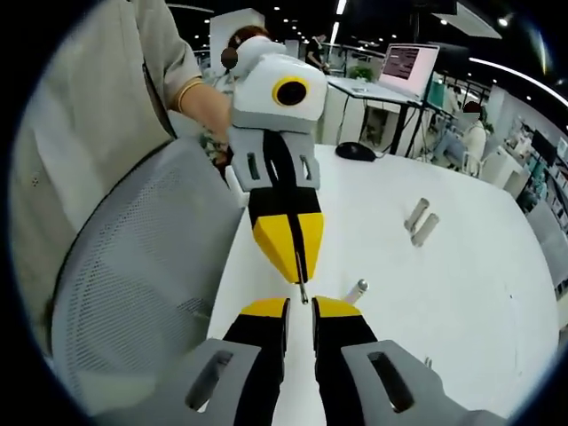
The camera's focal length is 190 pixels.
From the camera's viewpoint, is pixel (x=161, y=172) closer in than pixel (x=366, y=235)?
A) Yes
B) No
-> A) Yes
Is pixel (x=321, y=286) more distant from the camera than 10 cm?
A) Yes
B) No
-> A) Yes
Which is the closer of the two, pixel (x=299, y=132) or pixel (x=385, y=160)?
A) pixel (x=299, y=132)
B) pixel (x=385, y=160)
-> A) pixel (x=299, y=132)
is the camera less than 6.6 cm away from pixel (x=248, y=128)
A) No
B) Yes
-> A) No
What's the z-distance of pixel (x=290, y=287) from the camera?
A) 22.8 cm
B) 43.2 cm
-> A) 22.8 cm
